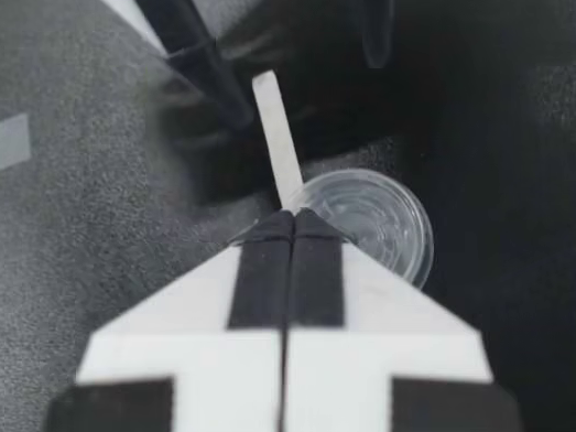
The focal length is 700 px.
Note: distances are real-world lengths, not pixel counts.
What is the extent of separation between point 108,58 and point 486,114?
15.2 cm

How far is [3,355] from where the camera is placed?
25.3cm

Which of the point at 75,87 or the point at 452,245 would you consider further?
the point at 75,87

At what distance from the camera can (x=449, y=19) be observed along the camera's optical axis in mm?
255

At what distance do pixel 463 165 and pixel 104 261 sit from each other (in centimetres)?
13.1

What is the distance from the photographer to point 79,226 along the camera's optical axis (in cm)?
26.4

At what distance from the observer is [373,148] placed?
0.801 ft

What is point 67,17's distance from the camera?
303mm

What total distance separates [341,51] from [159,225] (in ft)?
0.305

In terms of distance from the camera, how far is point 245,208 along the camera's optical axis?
9.77 inches

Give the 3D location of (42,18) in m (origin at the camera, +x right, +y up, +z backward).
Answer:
(-0.107, 0.086, -0.307)

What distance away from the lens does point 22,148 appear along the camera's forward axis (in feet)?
0.932

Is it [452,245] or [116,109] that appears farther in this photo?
[116,109]

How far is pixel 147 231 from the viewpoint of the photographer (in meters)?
0.255

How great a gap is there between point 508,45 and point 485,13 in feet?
0.052

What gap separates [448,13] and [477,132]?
50 mm

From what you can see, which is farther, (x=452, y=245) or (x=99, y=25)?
(x=99, y=25)

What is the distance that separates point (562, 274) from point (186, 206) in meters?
0.129

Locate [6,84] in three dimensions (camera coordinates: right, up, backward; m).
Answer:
(-0.120, 0.056, -0.299)

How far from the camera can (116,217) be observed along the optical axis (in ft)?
0.856

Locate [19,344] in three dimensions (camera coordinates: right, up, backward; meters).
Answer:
(-0.097, -0.047, -0.253)
